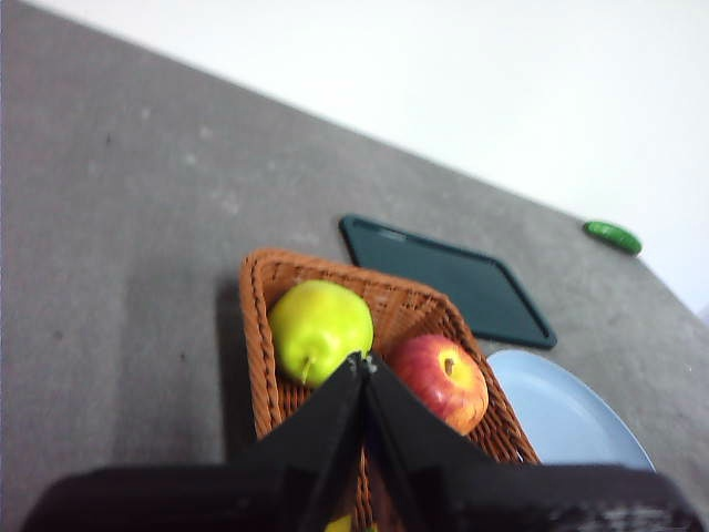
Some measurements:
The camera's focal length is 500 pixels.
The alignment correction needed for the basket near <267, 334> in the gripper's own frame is 5.6 centimetres left and 6.8 centimetres down.
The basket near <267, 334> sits 17.0 centimetres from the gripper's fingertips.
